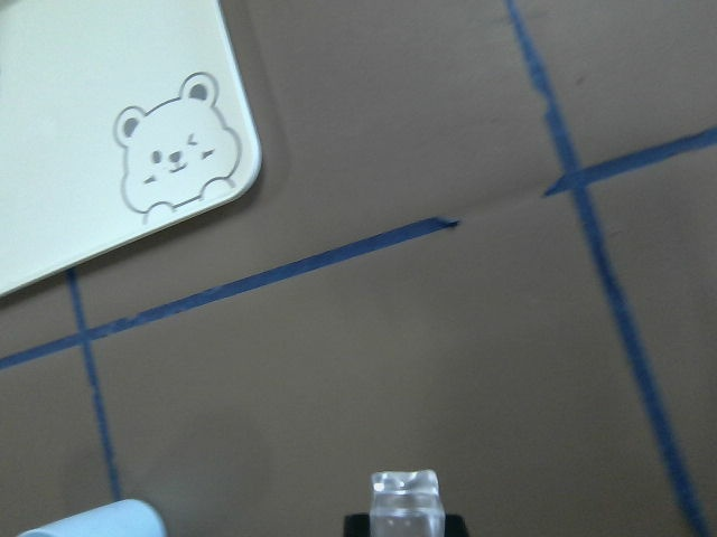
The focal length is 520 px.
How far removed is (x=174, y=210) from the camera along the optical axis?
40.1 cm

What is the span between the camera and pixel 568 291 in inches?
12.02

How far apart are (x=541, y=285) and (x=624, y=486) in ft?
0.400

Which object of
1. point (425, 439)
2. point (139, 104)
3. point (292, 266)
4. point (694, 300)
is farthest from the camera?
point (139, 104)

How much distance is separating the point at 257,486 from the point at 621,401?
0.828 ft

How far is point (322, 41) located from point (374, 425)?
26.7 centimetres

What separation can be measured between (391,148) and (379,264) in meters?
0.078

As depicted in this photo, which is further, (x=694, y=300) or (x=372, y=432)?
(x=372, y=432)

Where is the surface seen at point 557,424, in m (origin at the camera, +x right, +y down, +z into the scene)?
(0.117, 0.094, 0.307)

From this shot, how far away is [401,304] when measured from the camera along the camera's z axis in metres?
0.341

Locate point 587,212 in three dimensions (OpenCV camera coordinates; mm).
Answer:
(133, -32, 302)

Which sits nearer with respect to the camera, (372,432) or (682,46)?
(682,46)

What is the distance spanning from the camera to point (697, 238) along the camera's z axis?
0.925 ft

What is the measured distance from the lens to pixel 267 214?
1.235 ft

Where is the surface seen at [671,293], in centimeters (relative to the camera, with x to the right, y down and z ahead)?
(17.2, 1.5, 28.6)

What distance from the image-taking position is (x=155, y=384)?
1.348ft

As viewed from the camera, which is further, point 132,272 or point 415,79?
point 132,272

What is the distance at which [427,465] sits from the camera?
33.4 centimetres

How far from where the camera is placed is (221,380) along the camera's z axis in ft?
1.278

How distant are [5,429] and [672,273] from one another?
0.547 meters

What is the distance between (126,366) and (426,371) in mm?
249

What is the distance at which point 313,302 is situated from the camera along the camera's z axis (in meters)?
0.364

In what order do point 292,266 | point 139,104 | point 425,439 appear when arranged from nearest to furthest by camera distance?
point 425,439 < point 292,266 < point 139,104
